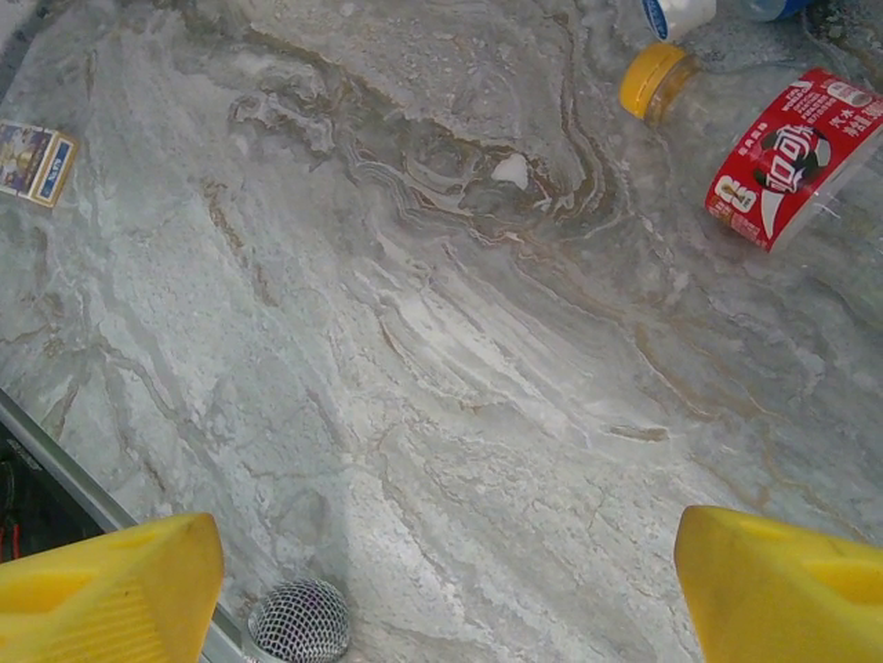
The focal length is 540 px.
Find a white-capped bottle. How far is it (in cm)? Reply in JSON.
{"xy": [682, 21], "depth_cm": 23.2}
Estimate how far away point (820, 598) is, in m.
0.061
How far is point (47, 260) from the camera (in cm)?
43.6
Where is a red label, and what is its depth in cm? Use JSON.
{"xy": [795, 145], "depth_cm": 18.2}
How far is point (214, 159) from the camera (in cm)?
38.2
